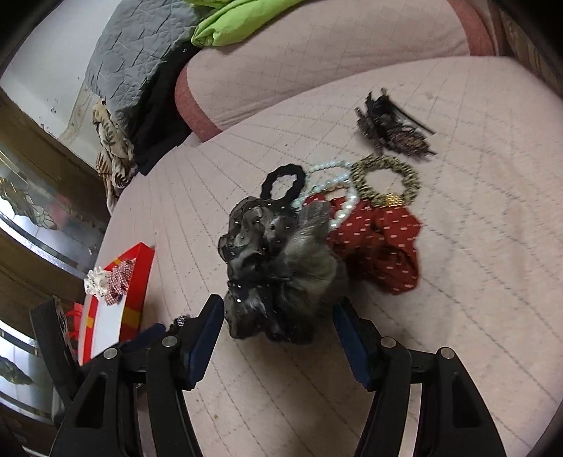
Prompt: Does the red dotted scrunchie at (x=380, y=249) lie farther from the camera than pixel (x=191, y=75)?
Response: nope

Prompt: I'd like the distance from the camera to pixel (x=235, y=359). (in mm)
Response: 159

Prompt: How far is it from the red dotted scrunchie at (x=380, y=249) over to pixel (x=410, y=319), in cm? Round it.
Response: 5

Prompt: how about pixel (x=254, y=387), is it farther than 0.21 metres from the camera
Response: nope

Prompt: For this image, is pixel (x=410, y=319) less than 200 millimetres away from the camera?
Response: yep

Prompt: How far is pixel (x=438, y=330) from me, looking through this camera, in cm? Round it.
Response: 10

